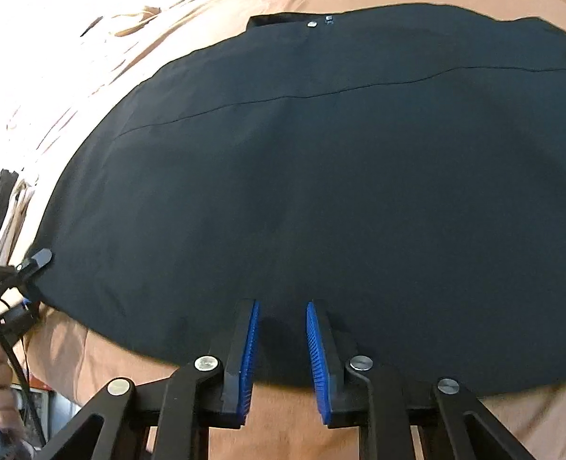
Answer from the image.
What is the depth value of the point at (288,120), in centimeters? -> about 20.3 cm
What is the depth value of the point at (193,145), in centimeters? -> about 22.9 cm
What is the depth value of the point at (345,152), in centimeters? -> about 17.6 cm
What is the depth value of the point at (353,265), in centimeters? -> about 15.3 cm
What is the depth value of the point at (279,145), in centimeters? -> about 19.6 cm
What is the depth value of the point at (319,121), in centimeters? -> about 19.3 cm
